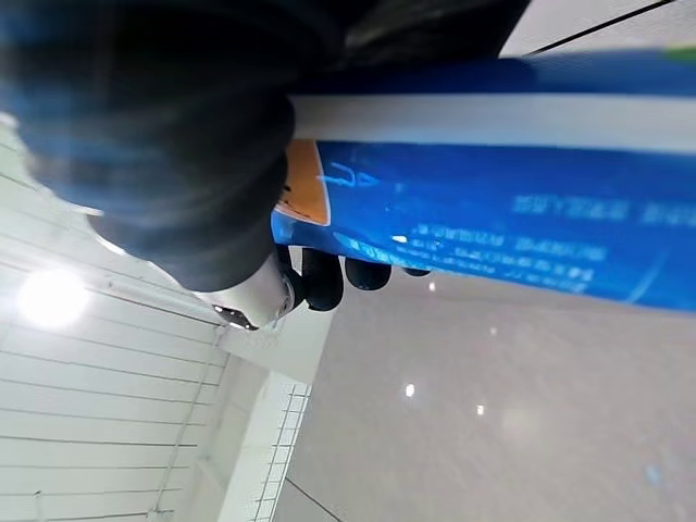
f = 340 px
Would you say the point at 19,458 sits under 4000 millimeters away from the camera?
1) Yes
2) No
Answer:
1)
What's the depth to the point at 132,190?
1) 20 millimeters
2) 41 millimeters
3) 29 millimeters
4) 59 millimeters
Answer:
4)
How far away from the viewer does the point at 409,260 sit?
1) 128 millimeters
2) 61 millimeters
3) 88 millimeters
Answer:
3)
